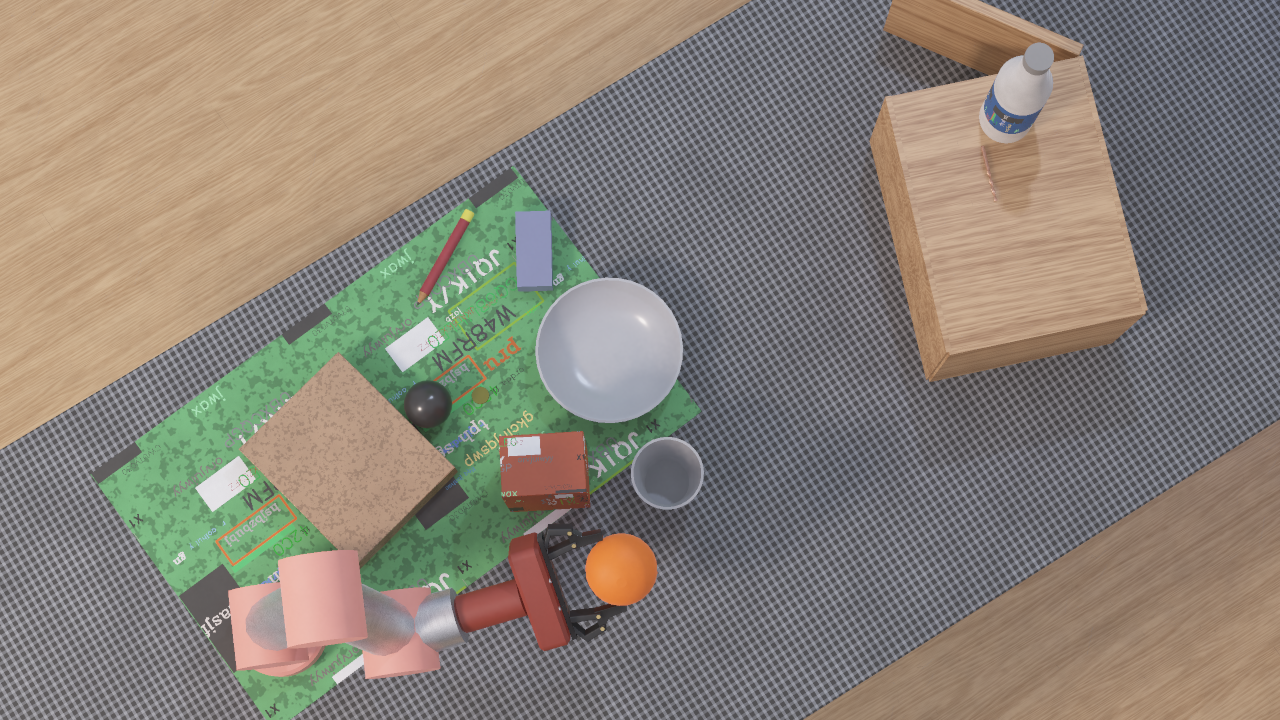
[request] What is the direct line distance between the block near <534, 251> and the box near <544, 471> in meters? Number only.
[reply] 0.31
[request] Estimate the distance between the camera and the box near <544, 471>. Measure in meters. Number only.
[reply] 2.55
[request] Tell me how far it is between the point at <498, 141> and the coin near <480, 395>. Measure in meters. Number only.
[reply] 1.03
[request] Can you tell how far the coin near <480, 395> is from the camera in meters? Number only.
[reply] 2.73
